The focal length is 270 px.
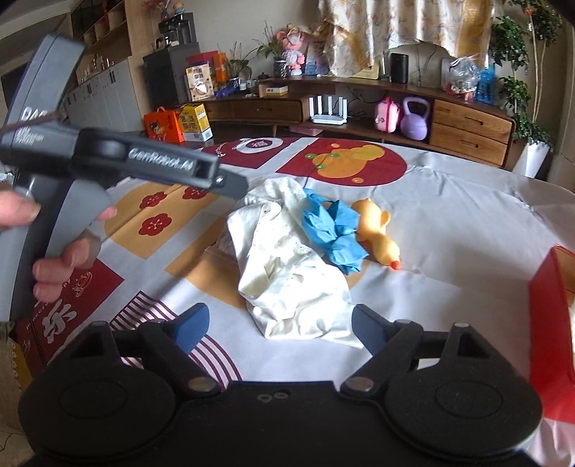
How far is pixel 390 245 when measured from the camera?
0.257 metres

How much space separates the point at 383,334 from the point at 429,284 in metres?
0.178

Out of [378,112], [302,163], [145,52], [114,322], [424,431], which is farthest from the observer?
[145,52]

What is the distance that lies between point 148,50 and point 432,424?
3.146m

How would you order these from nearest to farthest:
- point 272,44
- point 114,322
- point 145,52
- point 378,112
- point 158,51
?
point 114,322, point 378,112, point 272,44, point 158,51, point 145,52

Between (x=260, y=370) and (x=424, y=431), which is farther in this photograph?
(x=260, y=370)

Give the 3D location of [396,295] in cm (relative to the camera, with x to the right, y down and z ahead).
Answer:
(10.9, 4.9, 23.7)

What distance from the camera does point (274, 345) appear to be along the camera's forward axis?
0.704 feet

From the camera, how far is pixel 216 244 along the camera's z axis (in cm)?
29.4

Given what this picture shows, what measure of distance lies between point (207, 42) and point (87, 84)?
6.900ft

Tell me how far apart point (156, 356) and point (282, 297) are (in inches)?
6.05

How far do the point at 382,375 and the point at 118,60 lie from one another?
355.4 centimetres

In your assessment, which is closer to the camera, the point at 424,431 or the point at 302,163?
the point at 424,431

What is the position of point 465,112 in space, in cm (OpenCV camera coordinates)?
(99.8, -71.6, 107.2)

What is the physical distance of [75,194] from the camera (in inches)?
4.70

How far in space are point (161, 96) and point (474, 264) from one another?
2.629 m

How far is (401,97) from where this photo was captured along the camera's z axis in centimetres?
130.4

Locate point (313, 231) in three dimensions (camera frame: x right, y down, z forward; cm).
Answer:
(3.0, -1.2, 25.4)

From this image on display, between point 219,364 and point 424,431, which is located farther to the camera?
point 219,364

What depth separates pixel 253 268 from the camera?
9.35 inches

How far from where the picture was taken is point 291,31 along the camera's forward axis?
4.698 feet

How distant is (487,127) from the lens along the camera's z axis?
104.2 cm

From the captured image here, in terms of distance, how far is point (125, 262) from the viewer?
30.9cm
